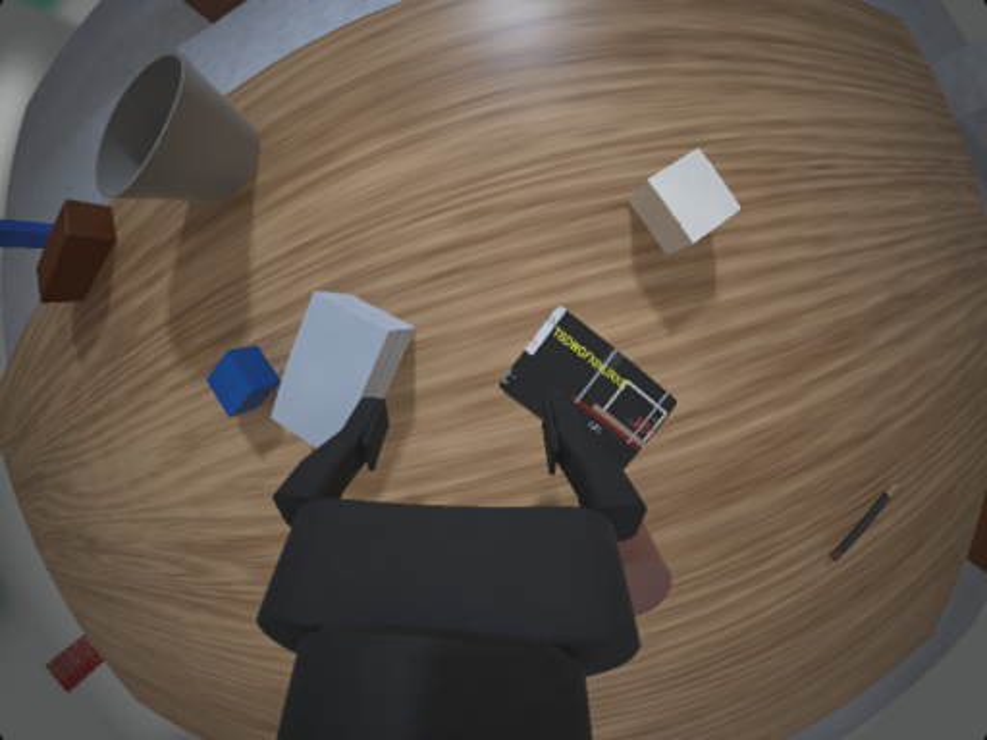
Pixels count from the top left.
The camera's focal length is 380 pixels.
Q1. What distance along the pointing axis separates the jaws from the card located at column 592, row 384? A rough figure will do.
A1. 4 centimeters.

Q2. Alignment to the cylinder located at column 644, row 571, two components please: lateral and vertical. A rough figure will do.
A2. Right: 9 centimeters, down: 7 centimeters.

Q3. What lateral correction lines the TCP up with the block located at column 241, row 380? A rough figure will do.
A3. Left: 13 centimeters.

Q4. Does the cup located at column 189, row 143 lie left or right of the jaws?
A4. Left.

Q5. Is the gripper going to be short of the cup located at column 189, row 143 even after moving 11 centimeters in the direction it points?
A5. No.

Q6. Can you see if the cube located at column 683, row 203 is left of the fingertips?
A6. No.

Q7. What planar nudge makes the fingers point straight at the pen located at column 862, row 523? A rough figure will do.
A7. Right: 31 centimeters, down: 11 centimeters.

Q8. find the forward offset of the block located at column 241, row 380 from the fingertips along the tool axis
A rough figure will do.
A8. 3 centimeters.

